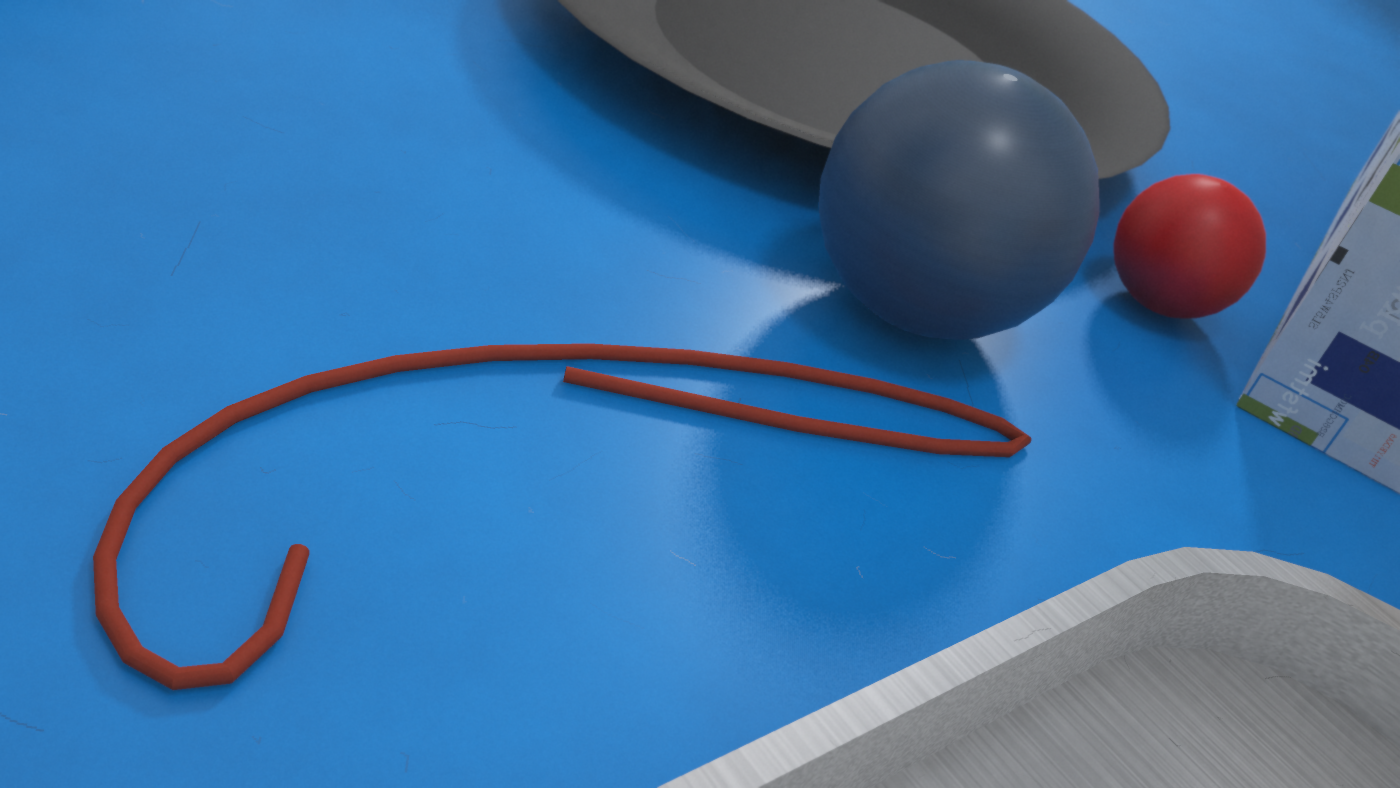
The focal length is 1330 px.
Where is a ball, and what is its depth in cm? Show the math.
Position in the image: (1189, 246)
Edges: (1189, 174), (1189, 317)
Apparent span = 317 - 174 = 143 px
Actual span ≈ 3.8 cm
Depth = focal length × actual span / apparent span = 1330 × 3.8 / 143 = 35.3 cm
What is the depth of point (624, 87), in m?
0.402
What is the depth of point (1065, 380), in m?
0.336
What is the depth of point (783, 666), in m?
0.237
